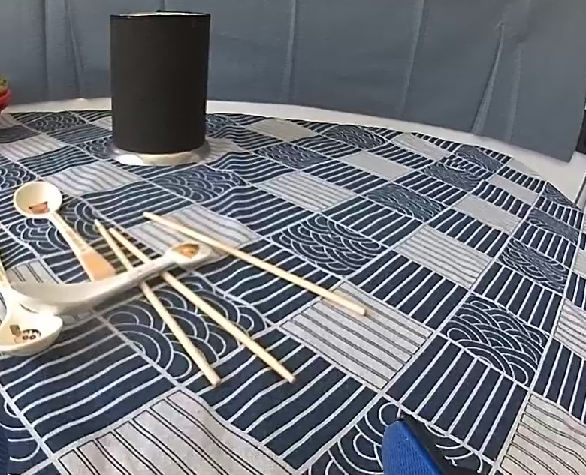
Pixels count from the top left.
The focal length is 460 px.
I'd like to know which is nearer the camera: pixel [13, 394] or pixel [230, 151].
pixel [13, 394]
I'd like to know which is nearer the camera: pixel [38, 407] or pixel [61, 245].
pixel [38, 407]
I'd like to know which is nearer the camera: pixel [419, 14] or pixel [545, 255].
pixel [545, 255]
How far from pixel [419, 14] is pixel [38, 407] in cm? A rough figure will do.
76 cm
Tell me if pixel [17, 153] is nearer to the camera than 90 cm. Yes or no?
yes
